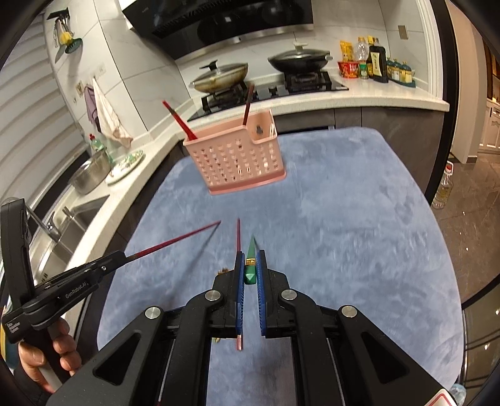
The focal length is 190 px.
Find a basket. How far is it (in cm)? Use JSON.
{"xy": [235, 157], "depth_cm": 38.1}
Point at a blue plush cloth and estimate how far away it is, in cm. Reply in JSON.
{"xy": [349, 227], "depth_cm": 29.4}
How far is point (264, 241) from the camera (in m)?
0.33
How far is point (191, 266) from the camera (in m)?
0.33
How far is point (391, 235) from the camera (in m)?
0.26
